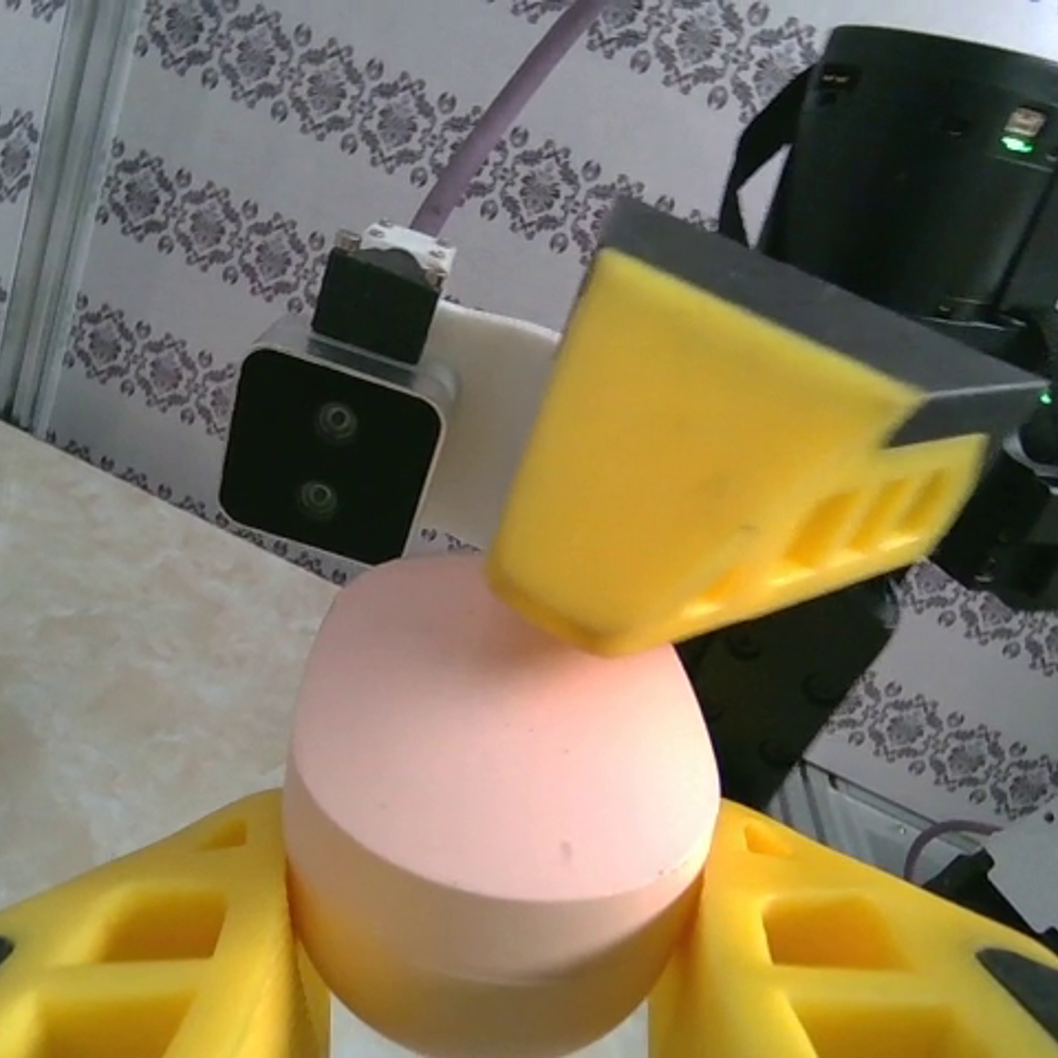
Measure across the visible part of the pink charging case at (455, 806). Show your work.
Physical size: about 3.5 cm
Opposite edges: (286, 763), (700, 870)
Apparent size = sqrt((700 - 286)^2 + (870 - 763)^2) = 428 px
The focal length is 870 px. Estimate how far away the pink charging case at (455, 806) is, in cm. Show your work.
Distance from the camera = focal length * physical size / apparent size = 870 * 3.5 / 428 = 7.1 cm
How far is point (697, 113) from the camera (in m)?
0.609
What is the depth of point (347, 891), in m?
0.067
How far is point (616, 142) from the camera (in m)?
0.625
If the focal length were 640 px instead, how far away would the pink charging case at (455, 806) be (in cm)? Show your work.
Distance from the camera = focal length * physical size / apparent size = 640 * 3.5 / 428 = 5.2 cm
